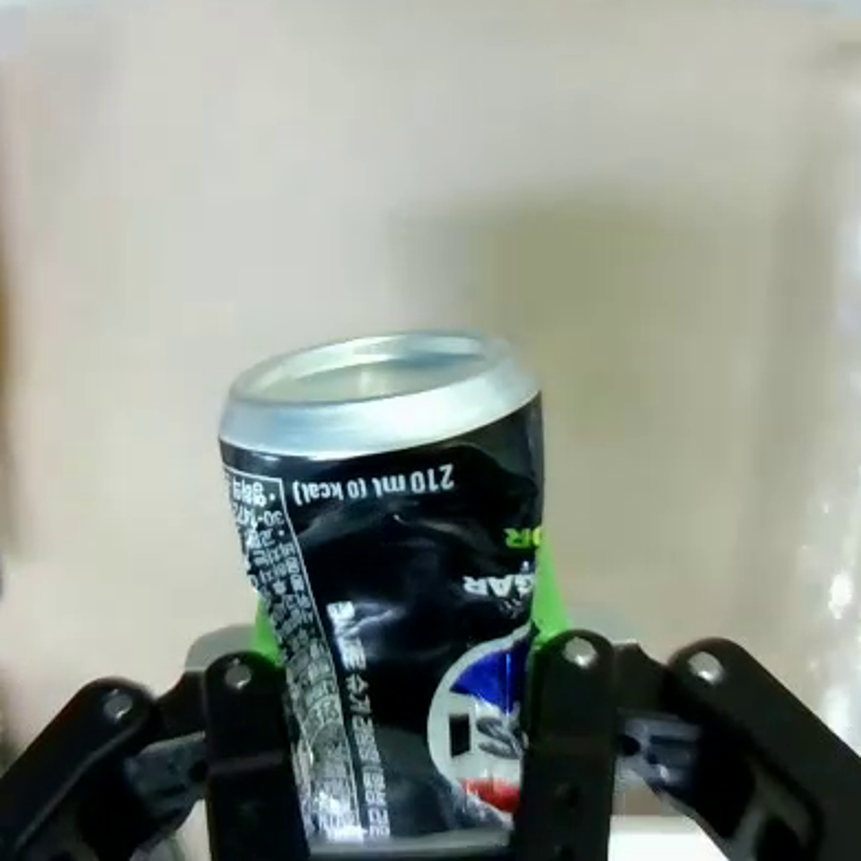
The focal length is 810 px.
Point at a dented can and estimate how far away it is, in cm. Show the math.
Location: (390, 549)
Opposite edges: (259, 602), (537, 571)
Apparent size = √((537 - 259)² + (602 - 571)²) = 280 px
True size ≈ 4.0 cm
Distance from the camera = focal length × true size / apparent size = 810 × 4.0 / 280 = 11.6 cm
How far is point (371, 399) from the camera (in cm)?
10.4
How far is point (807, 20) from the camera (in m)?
0.192
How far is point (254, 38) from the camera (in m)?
0.223
